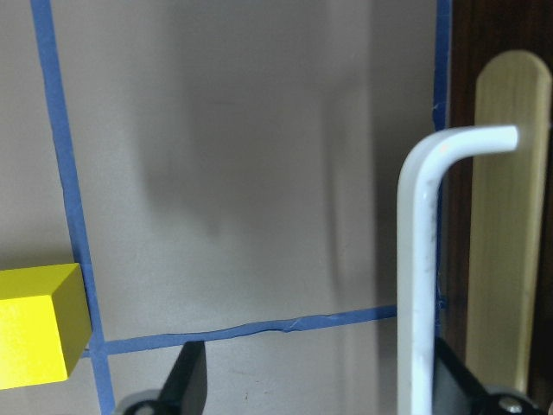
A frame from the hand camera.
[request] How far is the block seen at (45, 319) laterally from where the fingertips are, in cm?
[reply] Left 13.4 cm.
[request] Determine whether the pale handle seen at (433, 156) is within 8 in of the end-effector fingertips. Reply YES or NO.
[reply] YES.
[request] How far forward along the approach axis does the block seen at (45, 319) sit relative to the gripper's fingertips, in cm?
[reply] 4.6 cm.
